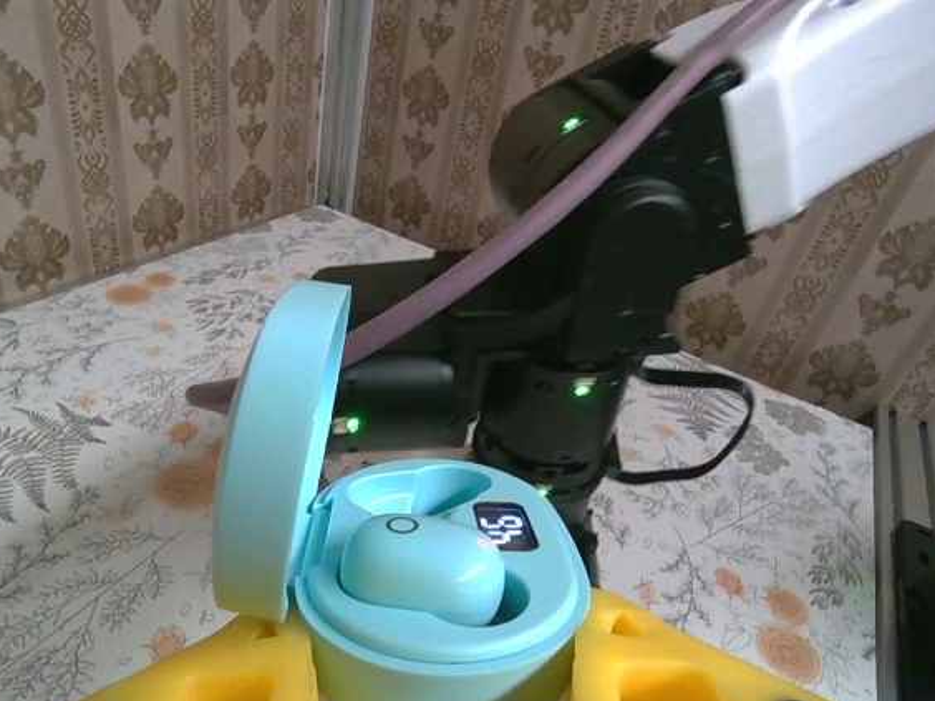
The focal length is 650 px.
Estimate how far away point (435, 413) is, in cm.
22.7
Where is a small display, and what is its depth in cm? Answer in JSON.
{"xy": [503, 521], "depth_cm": 9.7}
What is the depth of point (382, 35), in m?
0.800
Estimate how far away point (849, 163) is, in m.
0.199
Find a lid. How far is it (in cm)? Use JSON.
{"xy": [285, 390], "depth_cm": 7.6}
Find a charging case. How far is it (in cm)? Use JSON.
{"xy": [433, 686], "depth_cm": 7.0}
